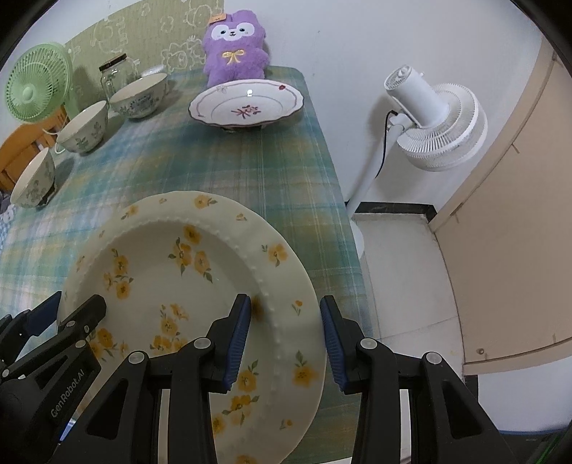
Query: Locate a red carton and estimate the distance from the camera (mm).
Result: not in frame
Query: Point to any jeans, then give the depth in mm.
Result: no jeans in view
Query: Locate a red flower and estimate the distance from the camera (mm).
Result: (246, 105), 330mm
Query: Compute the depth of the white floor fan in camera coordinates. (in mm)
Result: around 395mm
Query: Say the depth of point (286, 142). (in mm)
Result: around 287mm
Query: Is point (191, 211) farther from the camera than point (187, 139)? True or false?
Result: false
